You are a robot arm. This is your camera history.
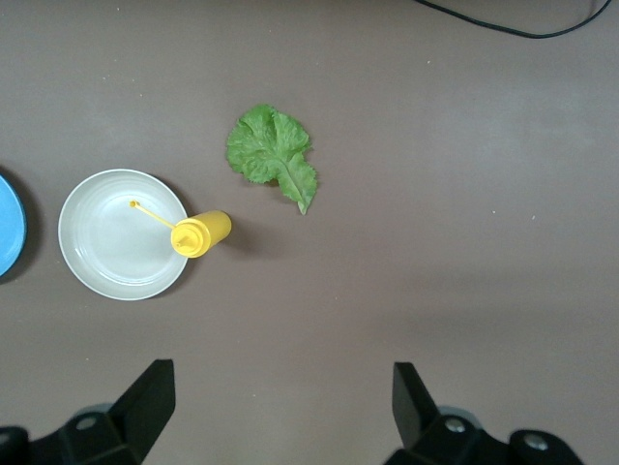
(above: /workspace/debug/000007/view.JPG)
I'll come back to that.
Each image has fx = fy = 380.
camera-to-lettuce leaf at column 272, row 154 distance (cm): 55.6
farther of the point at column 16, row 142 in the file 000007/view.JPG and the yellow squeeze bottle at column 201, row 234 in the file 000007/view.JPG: point at column 16, row 142 in the file 000007/view.JPG
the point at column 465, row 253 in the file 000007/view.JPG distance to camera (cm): 59.6
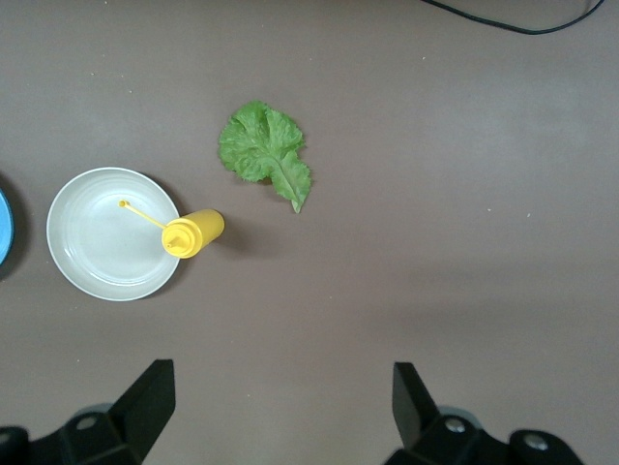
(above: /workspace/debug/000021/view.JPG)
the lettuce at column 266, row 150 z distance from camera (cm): 54.9
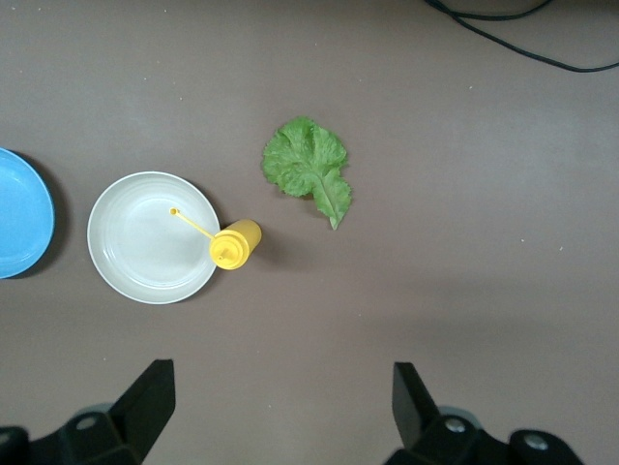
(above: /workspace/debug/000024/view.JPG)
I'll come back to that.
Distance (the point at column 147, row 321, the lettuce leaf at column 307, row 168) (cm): 35.1
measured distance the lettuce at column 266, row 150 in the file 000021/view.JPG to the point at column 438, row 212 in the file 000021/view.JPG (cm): 28.1
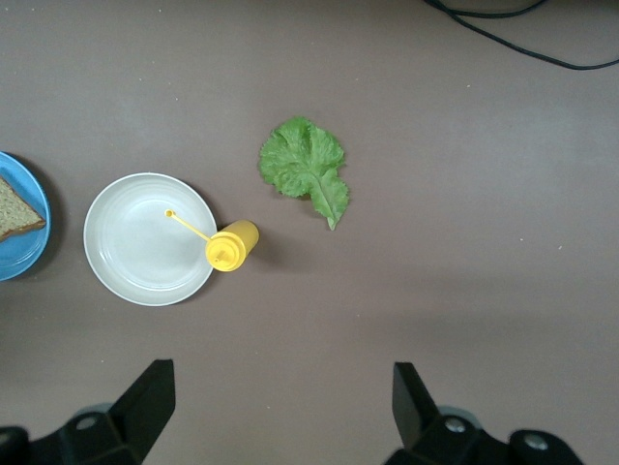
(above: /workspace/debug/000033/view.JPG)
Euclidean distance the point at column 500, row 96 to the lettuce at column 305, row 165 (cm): 31.1
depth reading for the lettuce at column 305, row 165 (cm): 54.9
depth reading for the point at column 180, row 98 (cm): 54.8
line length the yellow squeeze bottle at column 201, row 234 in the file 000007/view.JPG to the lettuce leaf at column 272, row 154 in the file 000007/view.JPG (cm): 18.5
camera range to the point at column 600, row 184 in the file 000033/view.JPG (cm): 57.7
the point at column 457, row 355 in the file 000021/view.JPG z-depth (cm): 61.7
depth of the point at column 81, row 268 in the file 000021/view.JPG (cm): 56.5
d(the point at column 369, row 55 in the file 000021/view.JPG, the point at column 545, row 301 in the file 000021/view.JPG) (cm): 48.3
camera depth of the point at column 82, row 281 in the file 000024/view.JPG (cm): 58.5
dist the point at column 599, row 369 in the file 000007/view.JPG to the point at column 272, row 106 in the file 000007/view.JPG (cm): 69.0
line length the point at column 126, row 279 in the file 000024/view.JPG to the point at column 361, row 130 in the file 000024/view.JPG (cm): 42.4
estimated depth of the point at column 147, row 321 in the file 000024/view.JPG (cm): 59.5
